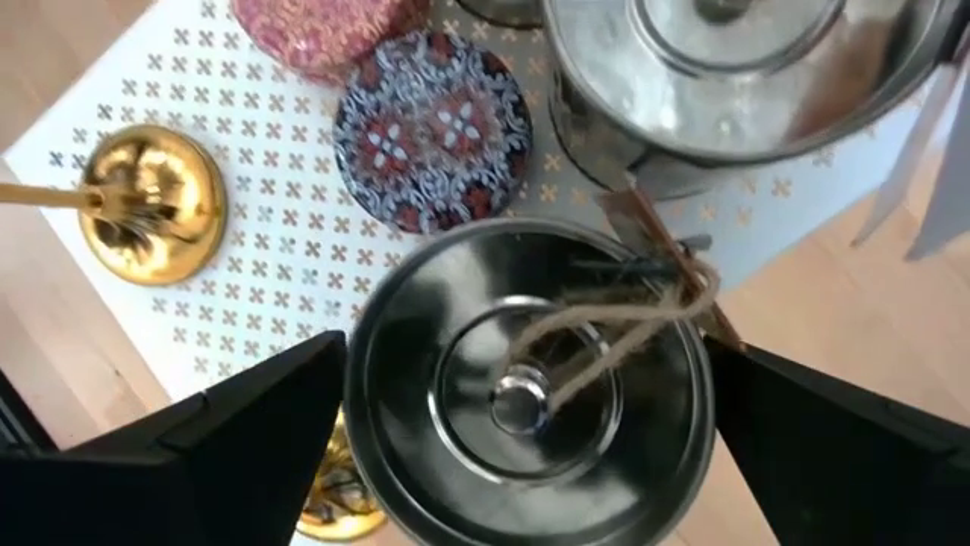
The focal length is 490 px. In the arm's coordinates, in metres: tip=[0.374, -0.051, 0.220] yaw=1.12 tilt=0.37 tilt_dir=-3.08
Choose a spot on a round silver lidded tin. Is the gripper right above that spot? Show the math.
Round silver lidded tin: at (528, 379)
Going straight down, the gripper lands at: (530, 353)
Offset right in the picture ~ 0.000 m
Offset up in the picture ~ -0.001 m
Picture right, in the arm's axes = (cos(yaw), sin(yaw)) = (cos(1.12), sin(1.12)) = (0.436, 0.900)
Picture up, in the arm's axes = (-sin(yaw), cos(yaw)) = (-0.900, 0.436)
Move = offset right * picture right + offset up * picture up = 0.000 * (0.436, 0.900) + (-0.001) * (-0.900, 0.436) = (0.001, 0.000) m
Goal = tip + move = (0.374, -0.051) + (0.001, 0.000) = (0.375, -0.051) m
Distance to move = sqrt(0.001**2 + 0.000**2) = 0.001 m
Lined up (within 0.02 m)? 0.001 < 0.02, so yes
